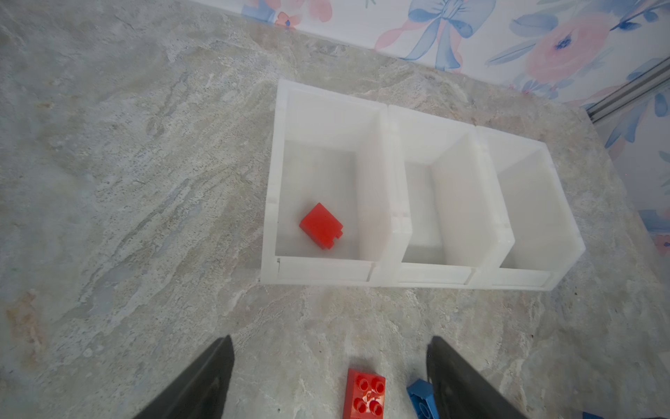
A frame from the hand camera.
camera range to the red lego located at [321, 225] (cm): 25.9
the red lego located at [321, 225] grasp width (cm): 3.9
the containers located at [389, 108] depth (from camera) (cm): 26.2
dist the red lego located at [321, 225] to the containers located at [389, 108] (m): 0.144
